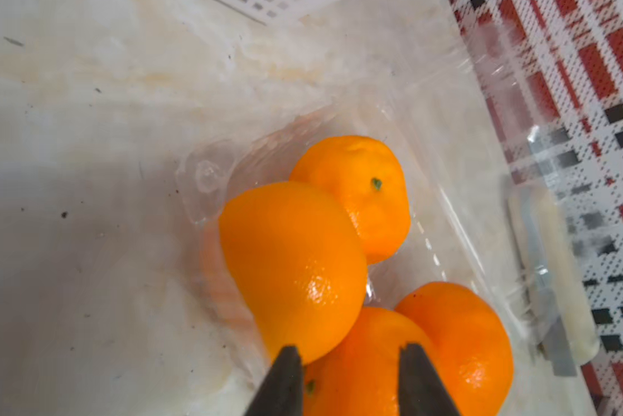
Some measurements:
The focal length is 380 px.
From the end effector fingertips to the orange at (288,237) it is 6.5 centimeters.
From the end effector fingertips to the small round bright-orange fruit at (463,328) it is 12.7 centimeters.
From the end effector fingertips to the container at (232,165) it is 14.4 centimeters.
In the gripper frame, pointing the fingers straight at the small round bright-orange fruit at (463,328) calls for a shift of 6.1 centimeters to the right and 8.0 centimeters down.
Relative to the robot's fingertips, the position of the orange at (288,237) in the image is higher.
